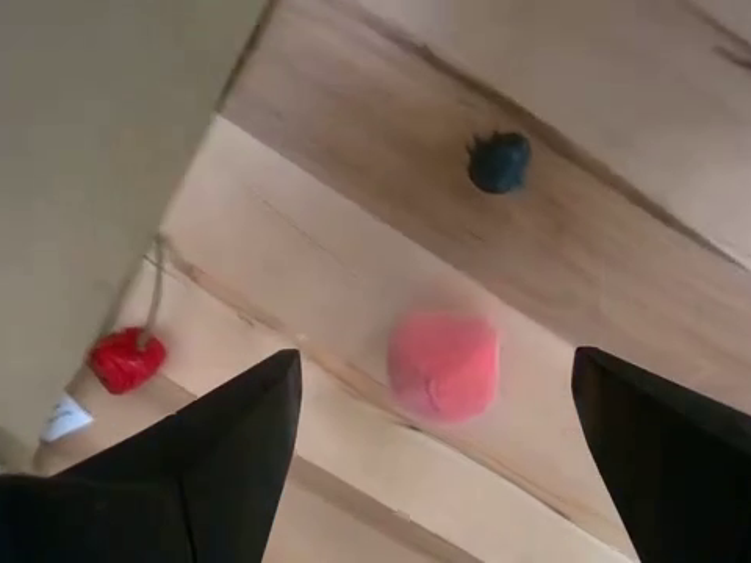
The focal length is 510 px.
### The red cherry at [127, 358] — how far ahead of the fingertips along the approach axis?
0.038 m more.

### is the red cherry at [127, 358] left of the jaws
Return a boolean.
true

